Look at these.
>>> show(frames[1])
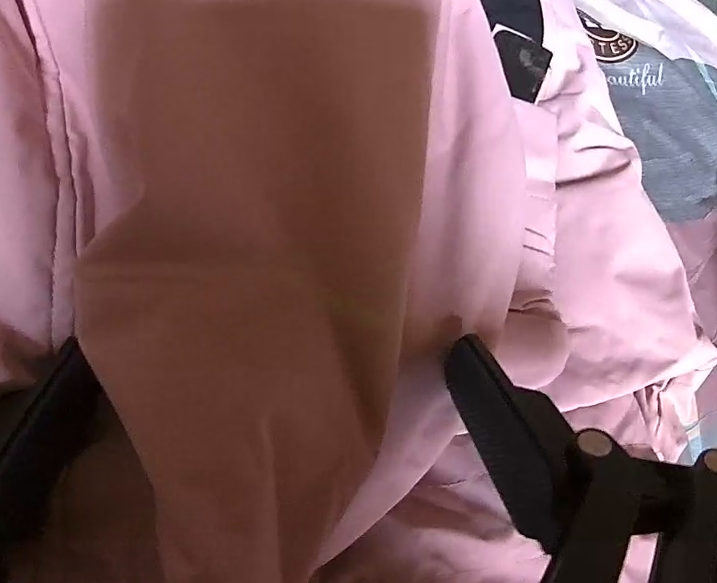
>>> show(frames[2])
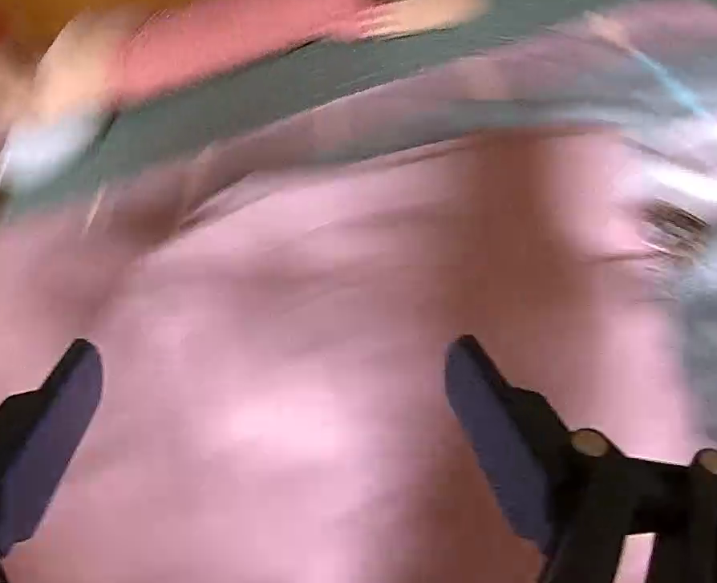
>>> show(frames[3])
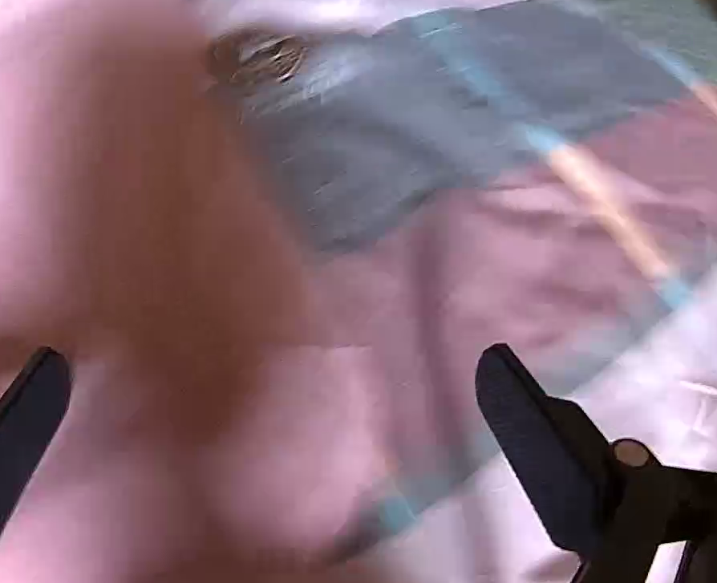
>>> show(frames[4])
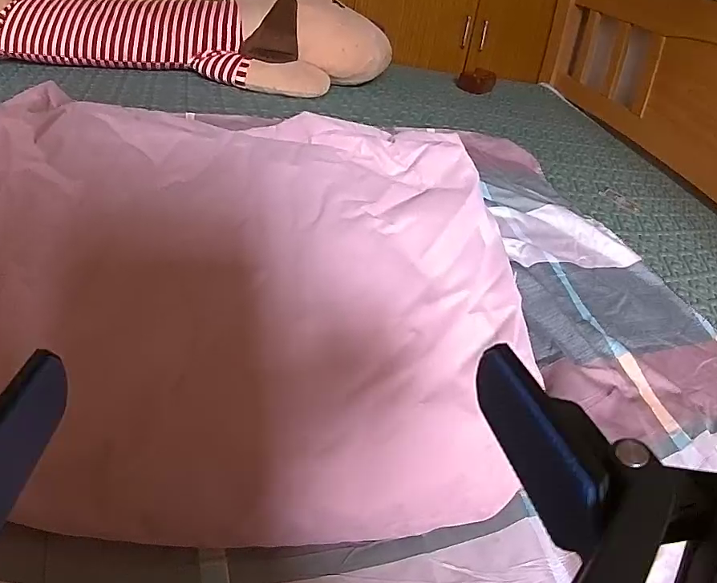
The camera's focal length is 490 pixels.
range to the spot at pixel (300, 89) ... 0.879 m
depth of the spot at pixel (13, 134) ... 0.262 m
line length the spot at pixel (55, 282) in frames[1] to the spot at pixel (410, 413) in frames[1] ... 0.088 m
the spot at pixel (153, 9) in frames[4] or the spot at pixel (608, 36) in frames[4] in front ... the spot at pixel (153, 9) in frames[4]
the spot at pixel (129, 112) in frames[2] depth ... 0.975 m
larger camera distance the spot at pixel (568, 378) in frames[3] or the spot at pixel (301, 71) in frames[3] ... the spot at pixel (301, 71) in frames[3]
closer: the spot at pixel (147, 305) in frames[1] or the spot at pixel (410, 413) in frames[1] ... the spot at pixel (147, 305) in frames[1]
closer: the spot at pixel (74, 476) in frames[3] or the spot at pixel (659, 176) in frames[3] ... the spot at pixel (74, 476) in frames[3]
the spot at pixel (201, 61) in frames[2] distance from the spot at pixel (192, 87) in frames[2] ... 0.067 m
